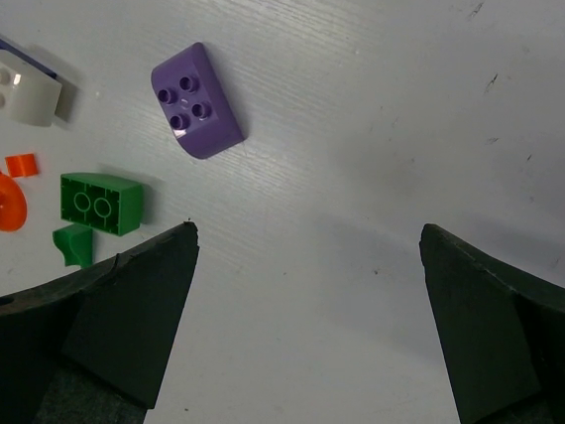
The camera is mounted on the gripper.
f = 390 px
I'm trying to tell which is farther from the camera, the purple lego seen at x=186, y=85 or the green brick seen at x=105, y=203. The green brick
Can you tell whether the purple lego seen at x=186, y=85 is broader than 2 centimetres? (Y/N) Y
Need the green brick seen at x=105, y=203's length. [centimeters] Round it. 5 centimetres
